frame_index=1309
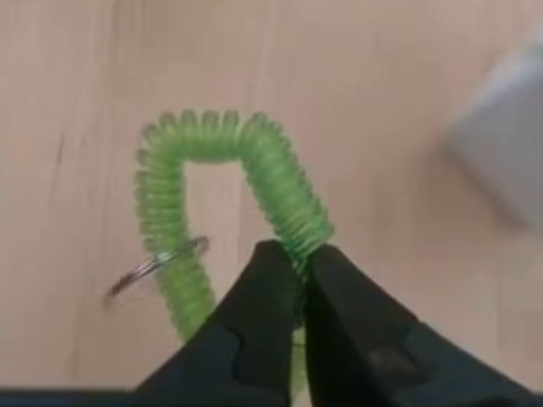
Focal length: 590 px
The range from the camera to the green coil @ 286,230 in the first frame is 10.4 cm.
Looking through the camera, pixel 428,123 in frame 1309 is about 21.6 cm away.
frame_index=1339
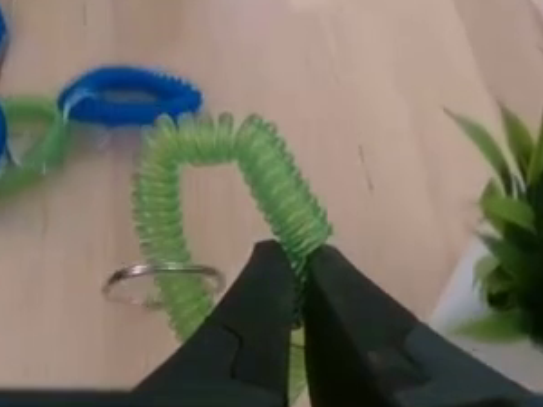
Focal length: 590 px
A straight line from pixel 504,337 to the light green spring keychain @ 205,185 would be 14.3 cm long.
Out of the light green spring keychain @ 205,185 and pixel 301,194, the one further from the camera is the light green spring keychain @ 205,185.
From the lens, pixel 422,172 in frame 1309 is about 21.2 cm away.
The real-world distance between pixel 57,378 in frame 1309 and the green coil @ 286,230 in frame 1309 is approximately 10.0 cm.
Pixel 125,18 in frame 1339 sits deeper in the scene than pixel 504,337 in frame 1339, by 14.4 cm.
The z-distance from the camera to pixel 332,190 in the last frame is 26.3 cm.
